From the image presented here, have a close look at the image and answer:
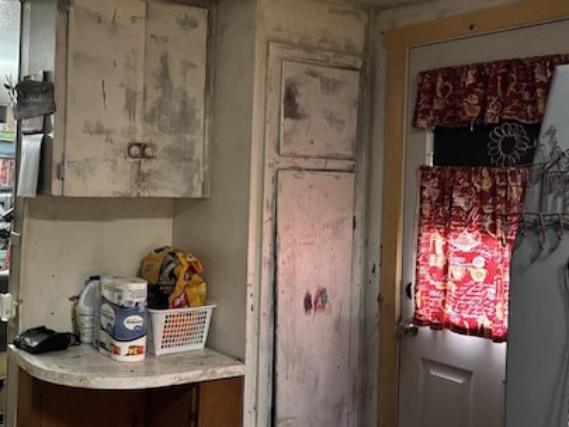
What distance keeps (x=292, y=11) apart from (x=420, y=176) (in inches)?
31.4

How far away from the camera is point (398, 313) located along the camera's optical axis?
275cm

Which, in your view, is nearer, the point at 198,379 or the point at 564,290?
the point at 564,290

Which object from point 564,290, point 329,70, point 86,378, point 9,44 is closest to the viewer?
point 564,290

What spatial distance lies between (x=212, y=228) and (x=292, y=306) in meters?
0.44

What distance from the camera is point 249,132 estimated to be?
99.2 inches

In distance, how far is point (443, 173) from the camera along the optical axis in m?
2.57

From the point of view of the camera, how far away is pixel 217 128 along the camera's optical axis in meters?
2.69

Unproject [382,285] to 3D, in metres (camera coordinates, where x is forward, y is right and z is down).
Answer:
(2.80, 0.39, 0.29)

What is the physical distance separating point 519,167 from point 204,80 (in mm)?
1222

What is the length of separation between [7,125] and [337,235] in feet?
15.7

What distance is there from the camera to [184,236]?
287cm

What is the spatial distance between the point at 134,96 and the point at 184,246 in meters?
0.70

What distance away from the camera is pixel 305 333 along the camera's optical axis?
268 cm

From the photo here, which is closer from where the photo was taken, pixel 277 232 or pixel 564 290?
pixel 564 290

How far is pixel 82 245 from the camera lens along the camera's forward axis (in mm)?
2699

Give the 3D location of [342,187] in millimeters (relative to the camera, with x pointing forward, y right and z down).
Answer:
(2769, 230, -107)

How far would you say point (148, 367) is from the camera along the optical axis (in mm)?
2431

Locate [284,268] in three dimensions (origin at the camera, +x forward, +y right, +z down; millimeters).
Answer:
(2605, -2, 209)

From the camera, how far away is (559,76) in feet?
5.24

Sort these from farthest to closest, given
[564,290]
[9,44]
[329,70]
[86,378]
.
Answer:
[9,44] → [329,70] → [86,378] → [564,290]

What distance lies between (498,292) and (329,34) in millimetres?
1164
